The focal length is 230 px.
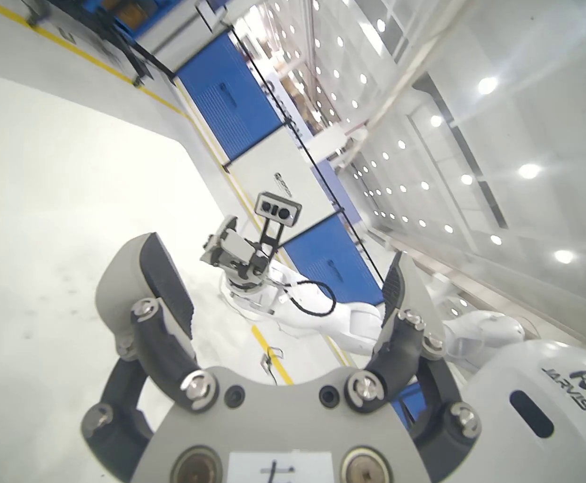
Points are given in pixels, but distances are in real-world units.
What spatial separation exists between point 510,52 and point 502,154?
2289 mm

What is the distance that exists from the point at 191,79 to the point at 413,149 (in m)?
6.237

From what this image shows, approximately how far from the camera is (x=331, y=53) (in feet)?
21.183

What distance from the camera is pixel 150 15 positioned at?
211.2 centimetres

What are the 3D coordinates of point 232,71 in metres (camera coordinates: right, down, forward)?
(-0.807, -2.266, 2.890)

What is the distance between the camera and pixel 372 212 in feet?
25.444

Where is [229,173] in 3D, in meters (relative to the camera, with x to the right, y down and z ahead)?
(-0.932, -0.995, 3.247)

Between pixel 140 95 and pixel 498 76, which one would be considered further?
pixel 498 76

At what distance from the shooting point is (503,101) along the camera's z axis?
4944mm

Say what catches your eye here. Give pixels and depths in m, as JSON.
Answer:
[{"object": "desk", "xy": [64, 203], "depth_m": 0.285}]

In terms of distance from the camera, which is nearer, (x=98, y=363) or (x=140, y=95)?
(x=98, y=363)

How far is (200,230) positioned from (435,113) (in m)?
7.856

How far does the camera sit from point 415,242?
7.782 metres

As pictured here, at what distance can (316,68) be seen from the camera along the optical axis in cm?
673.8

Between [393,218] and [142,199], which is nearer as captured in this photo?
[142,199]

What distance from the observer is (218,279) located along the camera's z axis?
0.550 metres

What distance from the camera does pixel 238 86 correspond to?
293.0 centimetres

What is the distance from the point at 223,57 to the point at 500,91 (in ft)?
20.435
